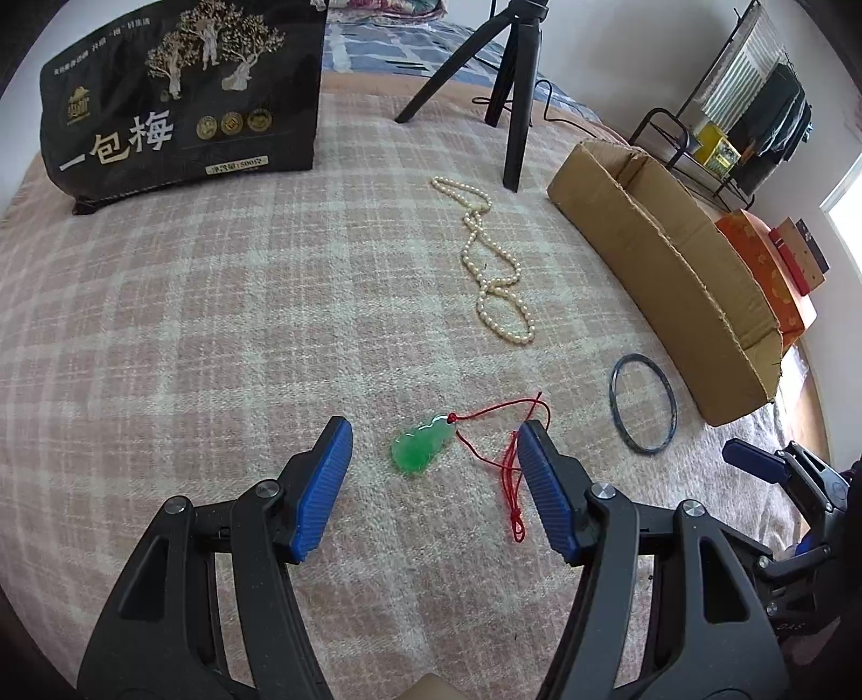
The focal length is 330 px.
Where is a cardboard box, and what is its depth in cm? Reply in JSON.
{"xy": [714, 319], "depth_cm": 16.4}
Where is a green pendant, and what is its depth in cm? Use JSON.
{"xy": [414, 448], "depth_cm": 13.9}
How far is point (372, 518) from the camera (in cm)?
12.1
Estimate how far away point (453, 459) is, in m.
0.141
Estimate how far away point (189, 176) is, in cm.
16.7
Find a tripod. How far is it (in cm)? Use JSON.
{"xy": [519, 64], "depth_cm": 19.3}
